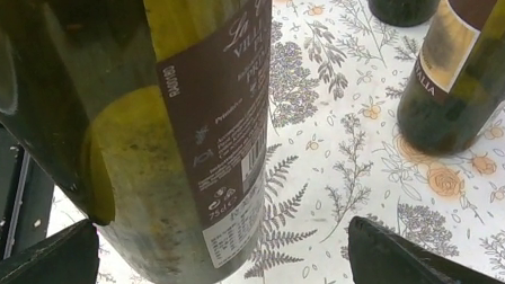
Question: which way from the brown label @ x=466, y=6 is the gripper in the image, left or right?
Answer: left

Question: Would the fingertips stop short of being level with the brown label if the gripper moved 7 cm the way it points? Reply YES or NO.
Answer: YES

